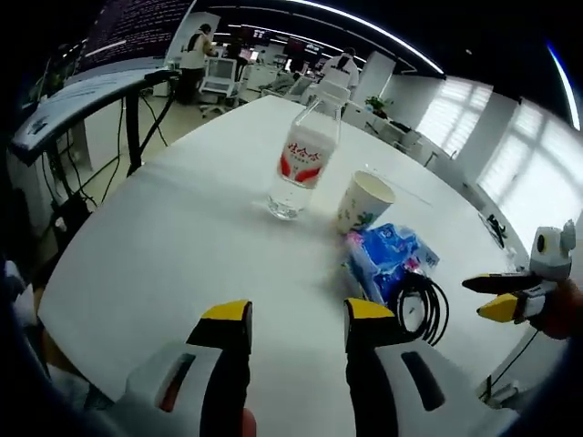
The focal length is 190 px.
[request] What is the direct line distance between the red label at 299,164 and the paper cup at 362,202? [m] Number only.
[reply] 0.094
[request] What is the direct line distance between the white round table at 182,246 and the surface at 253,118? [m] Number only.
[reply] 0.476
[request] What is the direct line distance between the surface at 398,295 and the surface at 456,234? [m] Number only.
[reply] 0.519
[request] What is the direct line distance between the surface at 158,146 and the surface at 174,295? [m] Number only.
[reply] 1.977
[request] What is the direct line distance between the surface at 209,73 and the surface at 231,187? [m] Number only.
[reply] 2.618
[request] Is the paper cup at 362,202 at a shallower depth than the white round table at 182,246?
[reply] no
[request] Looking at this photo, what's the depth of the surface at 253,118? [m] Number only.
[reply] 0.520
